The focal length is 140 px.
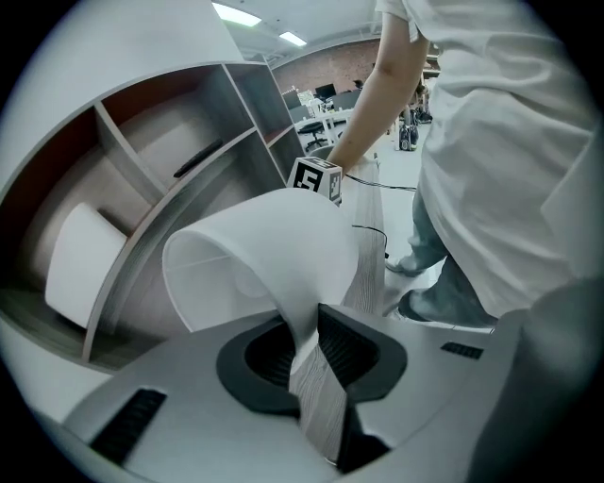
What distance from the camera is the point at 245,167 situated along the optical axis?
0.455 meters

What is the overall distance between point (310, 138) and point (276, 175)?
371.9 centimetres

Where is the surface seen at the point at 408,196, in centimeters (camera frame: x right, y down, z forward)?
(114.2, -46.5, 132.0)

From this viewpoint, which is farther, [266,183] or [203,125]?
[266,183]

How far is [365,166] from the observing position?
63.3 cm

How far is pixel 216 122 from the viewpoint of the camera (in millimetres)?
336

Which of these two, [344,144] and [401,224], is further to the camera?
[401,224]

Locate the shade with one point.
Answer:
(265, 255)

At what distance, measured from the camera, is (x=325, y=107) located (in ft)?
5.890

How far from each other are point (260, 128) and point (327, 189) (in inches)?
21.72

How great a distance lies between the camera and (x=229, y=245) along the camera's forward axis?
7.6 cm

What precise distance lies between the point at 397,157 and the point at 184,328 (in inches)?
108.00

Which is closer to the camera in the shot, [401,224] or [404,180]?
[401,224]

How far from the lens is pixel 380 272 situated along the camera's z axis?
314 mm

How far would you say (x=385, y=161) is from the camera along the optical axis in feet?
5.824

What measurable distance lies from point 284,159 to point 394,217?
1.157 metres

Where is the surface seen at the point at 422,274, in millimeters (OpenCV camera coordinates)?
(911, 276, 891)

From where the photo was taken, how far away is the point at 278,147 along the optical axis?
62.2 centimetres
